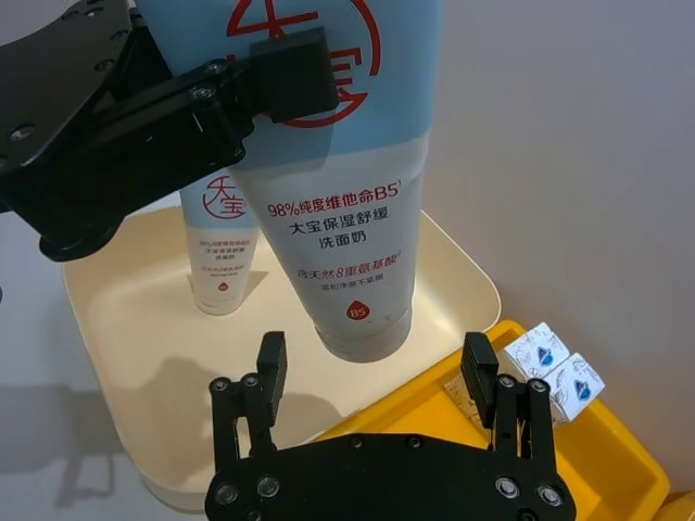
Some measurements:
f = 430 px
What's the camera depth reading for pixel [493, 143]?
[A] 39.2 cm [B] 19.7 cm [C] 9.9 cm [D] 77.8 cm
A

Are the camera and pixel [289, 24] separated by more than 20 cm?
[A] No [B] Yes
A

Quick one: depth of pixel [520, 339]?
[A] 35.4 cm [B] 14.1 cm [C] 22.3 cm [D] 8.9 cm
A

I'd like to know the distance between pixel [493, 143] and pixel [520, 339].
[A] 17.8 cm [B] 9.0 cm
A

Could you tell me how far apart pixel [52, 383] and pixel [660, 243] really are?
[A] 34.2 cm [B] 96.3 cm [C] 48.3 cm [D] 68.2 cm
C

When you look at this photo, can you tell me which of the two, pixel [660, 243] or pixel [374, 368], is positioned farther away from the camera that took it?
[A] pixel [374, 368] [B] pixel [660, 243]
A

